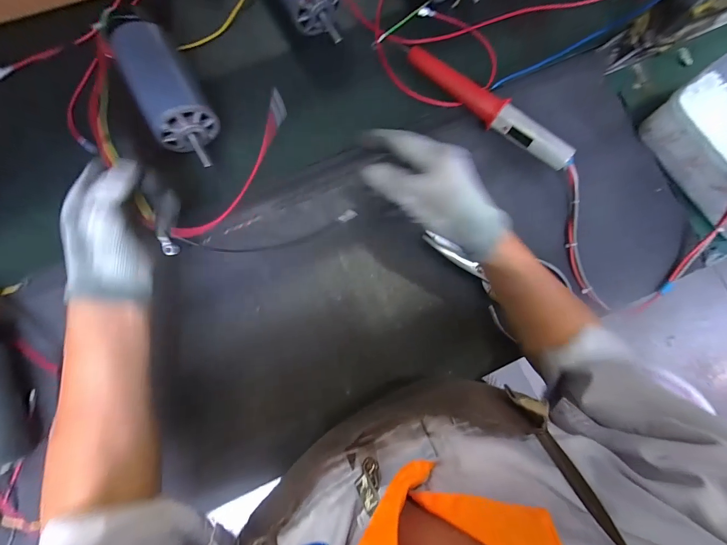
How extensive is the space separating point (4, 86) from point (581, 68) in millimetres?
819

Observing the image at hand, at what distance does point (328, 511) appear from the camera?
20.7 centimetres

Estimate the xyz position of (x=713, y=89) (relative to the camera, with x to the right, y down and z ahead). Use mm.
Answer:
(529, -276, 491)

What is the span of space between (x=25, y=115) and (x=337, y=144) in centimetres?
43.9

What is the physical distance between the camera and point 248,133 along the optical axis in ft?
1.448

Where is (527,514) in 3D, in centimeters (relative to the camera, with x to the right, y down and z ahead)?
(8.4, 12.4, 16.7)

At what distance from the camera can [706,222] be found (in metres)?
0.454

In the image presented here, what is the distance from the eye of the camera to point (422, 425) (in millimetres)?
256

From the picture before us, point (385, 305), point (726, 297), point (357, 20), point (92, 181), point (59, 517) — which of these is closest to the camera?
point (59, 517)

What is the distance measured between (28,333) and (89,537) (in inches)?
11.91

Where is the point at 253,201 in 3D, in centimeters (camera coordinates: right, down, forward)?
(-14.5, -9.3, 42.7)

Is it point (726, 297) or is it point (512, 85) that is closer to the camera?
point (512, 85)

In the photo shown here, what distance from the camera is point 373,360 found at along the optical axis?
0.413 metres

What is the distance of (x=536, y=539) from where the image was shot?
156 millimetres

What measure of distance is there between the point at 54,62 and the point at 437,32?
1.789 ft

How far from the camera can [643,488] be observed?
16.9 cm

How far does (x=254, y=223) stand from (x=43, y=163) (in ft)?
1.137

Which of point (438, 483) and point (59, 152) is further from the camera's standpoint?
point (59, 152)

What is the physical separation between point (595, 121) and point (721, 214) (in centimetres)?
20.9

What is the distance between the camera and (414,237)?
1.390 feet

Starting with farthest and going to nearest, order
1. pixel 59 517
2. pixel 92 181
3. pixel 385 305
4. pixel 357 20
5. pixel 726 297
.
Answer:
pixel 726 297, pixel 357 20, pixel 385 305, pixel 92 181, pixel 59 517

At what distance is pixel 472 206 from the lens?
286 mm
